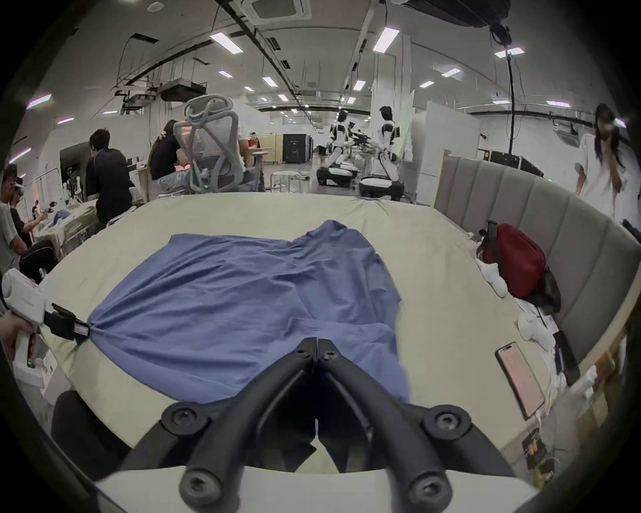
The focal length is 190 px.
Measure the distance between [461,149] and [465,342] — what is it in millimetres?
3276

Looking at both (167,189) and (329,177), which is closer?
(167,189)

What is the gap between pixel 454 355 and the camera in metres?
0.240

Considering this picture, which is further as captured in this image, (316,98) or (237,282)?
(316,98)

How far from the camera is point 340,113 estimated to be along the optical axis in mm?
2978

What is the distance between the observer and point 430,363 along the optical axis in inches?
9.25

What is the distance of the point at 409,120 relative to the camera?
2.665 m

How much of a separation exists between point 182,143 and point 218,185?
17.44 inches

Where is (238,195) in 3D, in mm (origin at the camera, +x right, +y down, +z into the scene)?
(-457, -342, 969)

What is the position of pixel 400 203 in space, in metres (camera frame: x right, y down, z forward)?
(0.460, -0.307, 1.008)

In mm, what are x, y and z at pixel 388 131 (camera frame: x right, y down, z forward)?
(979, -1796, 2229)

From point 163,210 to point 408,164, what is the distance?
3599mm

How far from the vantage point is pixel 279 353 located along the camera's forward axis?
246 millimetres

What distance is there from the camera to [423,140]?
2.308 m

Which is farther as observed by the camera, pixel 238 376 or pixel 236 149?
pixel 236 149

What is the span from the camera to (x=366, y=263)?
437 millimetres

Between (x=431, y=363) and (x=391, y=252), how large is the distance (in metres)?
0.333

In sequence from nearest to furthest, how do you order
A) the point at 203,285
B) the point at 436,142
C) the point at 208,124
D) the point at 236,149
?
the point at 203,285
the point at 208,124
the point at 236,149
the point at 436,142

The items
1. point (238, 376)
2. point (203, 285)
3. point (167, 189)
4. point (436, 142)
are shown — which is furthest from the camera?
point (436, 142)

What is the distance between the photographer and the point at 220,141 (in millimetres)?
986

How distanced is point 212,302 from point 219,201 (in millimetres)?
759

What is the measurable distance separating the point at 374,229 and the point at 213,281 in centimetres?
53.0

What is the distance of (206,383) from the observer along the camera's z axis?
18.6 centimetres
